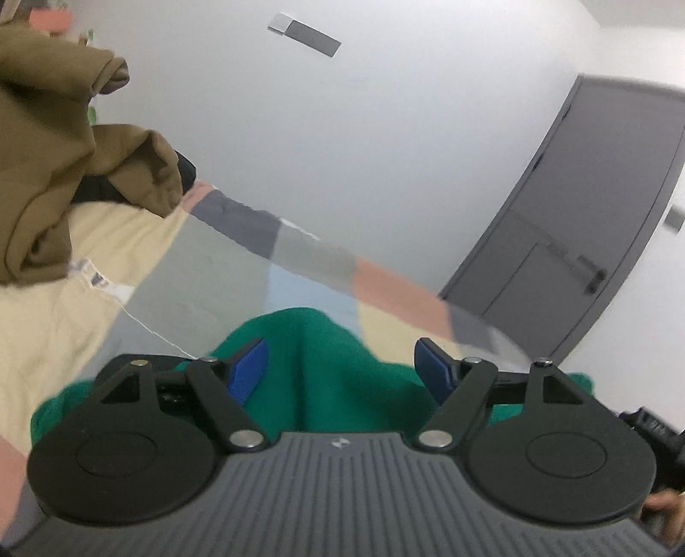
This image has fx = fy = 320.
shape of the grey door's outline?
rectangular
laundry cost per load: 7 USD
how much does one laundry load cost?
7 USD
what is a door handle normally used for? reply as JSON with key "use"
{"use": "opening and closing a door"}
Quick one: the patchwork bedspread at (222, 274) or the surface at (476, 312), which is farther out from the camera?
surface at (476, 312)
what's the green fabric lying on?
the multicoloured patchwork cover
